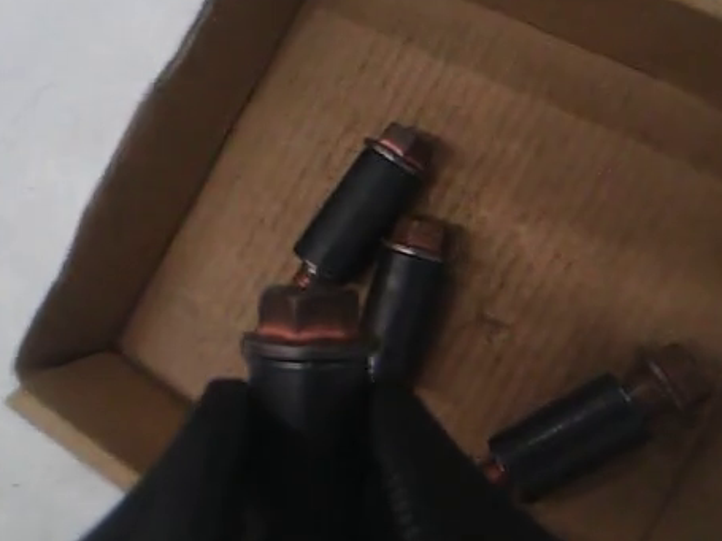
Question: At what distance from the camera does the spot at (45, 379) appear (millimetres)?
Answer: 195 millimetres.

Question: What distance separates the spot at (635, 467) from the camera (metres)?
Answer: 0.20 metres.

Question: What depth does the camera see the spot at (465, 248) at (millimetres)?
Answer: 212 millimetres.

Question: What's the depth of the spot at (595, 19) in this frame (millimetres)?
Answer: 193 millimetres.

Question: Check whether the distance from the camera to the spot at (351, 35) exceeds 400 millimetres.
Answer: Nope.

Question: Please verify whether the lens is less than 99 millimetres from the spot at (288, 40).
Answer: Nope.

